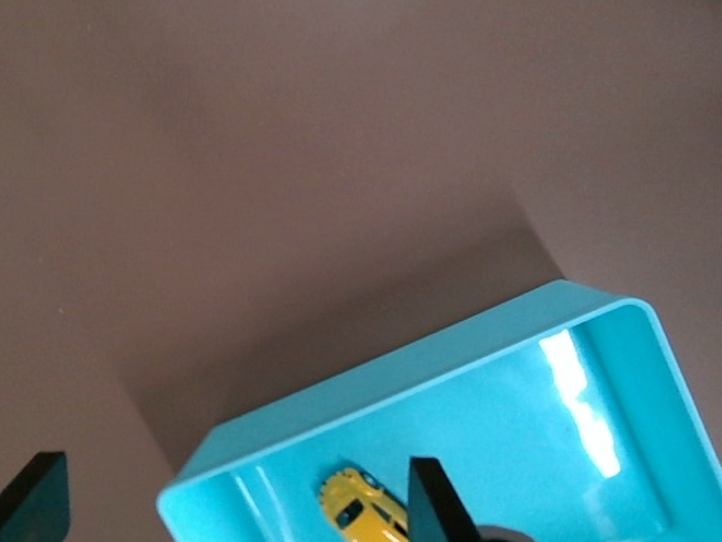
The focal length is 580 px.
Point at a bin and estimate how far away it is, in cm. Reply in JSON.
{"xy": [428, 364], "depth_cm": 36.3}
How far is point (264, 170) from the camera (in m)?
0.424
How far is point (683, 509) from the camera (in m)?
0.398
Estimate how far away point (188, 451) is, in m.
0.471
